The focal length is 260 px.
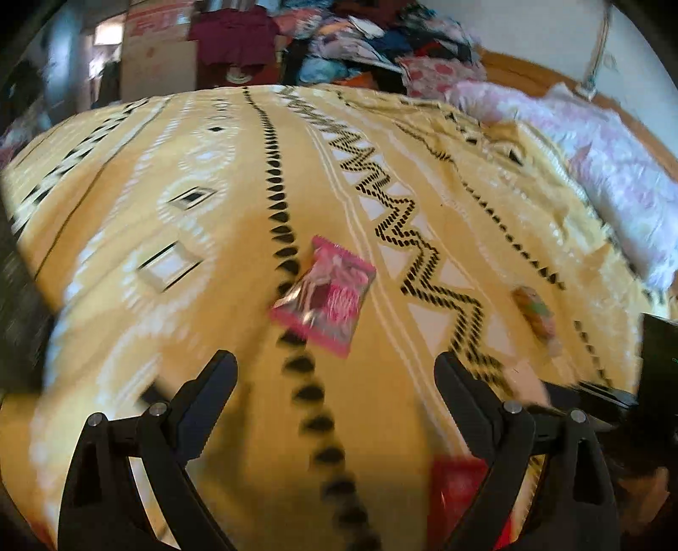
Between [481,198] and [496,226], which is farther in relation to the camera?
[481,198]

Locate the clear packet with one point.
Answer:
[536, 313]

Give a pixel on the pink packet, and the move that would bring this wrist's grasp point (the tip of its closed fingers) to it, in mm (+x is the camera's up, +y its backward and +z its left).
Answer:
(326, 292), offset (28, -42, 7)

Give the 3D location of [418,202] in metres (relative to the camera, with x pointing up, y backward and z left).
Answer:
(0.101, -0.306, -0.102)

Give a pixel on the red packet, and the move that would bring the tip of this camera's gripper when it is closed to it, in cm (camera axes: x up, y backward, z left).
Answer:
(458,487), offset (-8.3, 2.7, -7.0)

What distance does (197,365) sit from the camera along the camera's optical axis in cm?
12.2

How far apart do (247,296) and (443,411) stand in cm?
14.5

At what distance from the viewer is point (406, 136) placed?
0.496 metres

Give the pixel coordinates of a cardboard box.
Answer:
[156,55]

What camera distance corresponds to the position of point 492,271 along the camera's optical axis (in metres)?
0.248

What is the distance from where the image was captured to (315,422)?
4.80 inches

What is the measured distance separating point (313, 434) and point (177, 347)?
0.088 meters

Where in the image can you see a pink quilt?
(593,148)

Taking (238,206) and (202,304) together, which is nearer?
(202,304)

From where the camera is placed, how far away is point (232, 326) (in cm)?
14.5

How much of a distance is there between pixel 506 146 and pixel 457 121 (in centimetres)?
21.0

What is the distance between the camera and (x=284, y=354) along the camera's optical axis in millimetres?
145

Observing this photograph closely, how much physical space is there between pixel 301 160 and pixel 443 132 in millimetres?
462

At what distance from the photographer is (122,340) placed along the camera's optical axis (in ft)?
0.369

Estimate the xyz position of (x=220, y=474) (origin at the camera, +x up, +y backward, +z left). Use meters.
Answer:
(-0.091, -0.090, 0.056)

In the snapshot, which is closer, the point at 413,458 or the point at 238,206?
the point at 413,458

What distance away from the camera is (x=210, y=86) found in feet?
2.944
